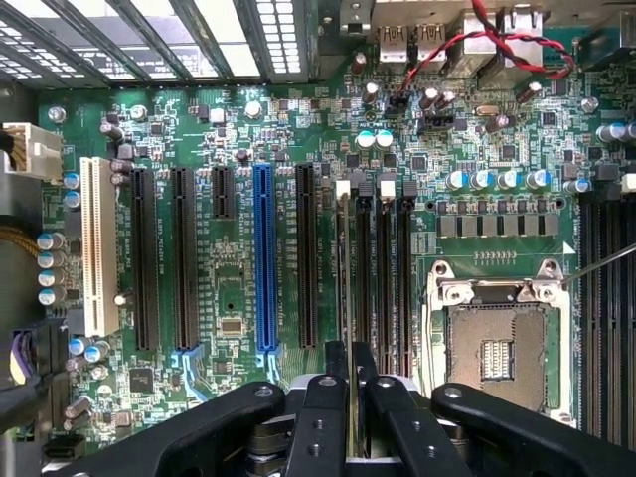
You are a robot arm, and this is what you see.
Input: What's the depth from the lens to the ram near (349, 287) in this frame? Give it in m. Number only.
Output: 0.194
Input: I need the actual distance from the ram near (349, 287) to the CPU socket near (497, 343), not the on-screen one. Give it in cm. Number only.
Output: 8.1
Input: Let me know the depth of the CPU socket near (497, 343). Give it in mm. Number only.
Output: 198
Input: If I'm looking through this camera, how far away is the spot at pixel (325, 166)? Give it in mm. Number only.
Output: 199
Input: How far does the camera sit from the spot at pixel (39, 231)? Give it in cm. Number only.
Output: 19.8
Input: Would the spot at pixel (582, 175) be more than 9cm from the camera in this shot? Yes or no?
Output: Yes.
